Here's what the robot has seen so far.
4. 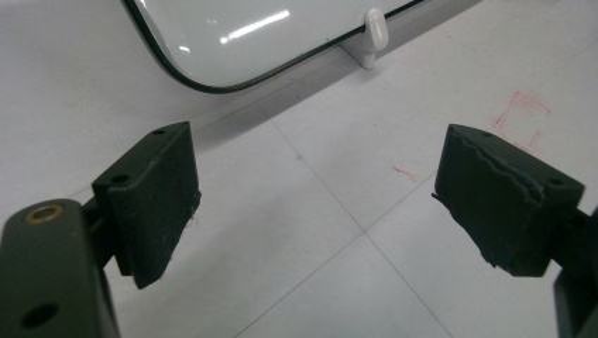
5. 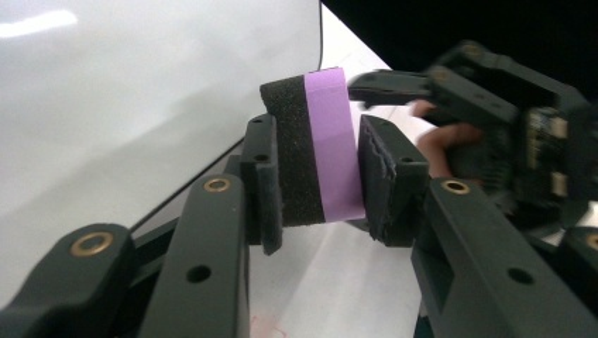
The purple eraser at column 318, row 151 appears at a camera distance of 4.6 inches.
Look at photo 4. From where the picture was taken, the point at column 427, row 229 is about 6.0 inches away.
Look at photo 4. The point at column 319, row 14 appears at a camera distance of 6.1 inches.
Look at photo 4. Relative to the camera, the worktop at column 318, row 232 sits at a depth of 5.7 inches.
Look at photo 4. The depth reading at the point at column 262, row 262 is 5.4 inches.
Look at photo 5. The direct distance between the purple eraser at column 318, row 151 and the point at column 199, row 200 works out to 2.2 inches.
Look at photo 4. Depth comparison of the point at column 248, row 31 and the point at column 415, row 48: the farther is the point at column 415, row 48.
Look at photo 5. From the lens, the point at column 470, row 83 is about 5.9 inches away.
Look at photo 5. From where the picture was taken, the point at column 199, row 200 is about 2.8 inches away.
